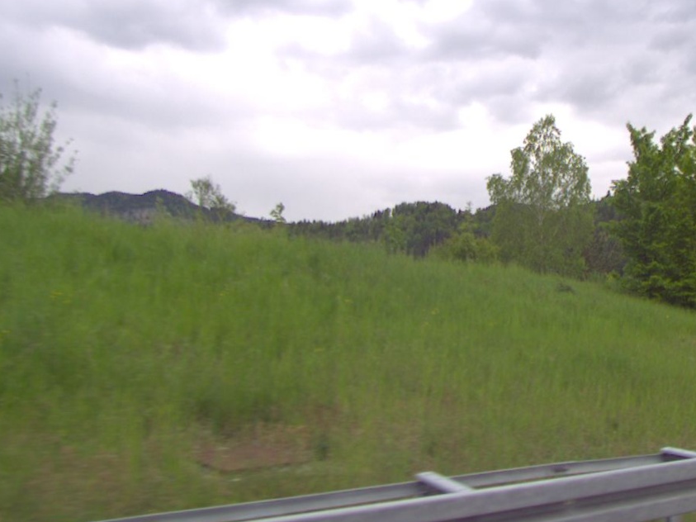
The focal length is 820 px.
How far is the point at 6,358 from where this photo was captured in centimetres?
686

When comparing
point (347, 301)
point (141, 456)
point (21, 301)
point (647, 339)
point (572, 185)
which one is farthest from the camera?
point (572, 185)

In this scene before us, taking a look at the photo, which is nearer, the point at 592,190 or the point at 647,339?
the point at 647,339

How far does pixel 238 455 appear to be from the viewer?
227 inches

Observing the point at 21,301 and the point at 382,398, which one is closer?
the point at 382,398

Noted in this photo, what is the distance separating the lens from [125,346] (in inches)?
307

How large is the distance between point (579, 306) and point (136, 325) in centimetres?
1159

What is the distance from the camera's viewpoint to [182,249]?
1386 centimetres

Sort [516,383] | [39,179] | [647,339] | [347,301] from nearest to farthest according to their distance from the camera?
1. [516,383]
2. [347,301]
3. [647,339]
4. [39,179]

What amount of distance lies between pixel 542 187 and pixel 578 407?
28.2 metres

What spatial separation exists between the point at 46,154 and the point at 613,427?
15644 mm

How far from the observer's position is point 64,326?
8290 mm

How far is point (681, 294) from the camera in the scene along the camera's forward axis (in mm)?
25625

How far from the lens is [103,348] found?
741 cm

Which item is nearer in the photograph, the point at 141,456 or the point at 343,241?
the point at 141,456

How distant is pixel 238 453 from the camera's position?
18.9 feet

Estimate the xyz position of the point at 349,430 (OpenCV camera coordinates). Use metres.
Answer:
(0.02, 1.37, 6.83)

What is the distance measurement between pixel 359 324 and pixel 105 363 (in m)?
3.91

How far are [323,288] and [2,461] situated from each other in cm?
760

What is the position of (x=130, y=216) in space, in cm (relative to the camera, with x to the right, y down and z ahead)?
(-394, -75, 1577)

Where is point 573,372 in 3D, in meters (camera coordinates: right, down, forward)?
(2.98, 1.40, 10.47)

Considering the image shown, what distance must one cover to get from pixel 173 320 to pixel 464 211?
63.6 ft

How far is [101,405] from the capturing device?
6.80m
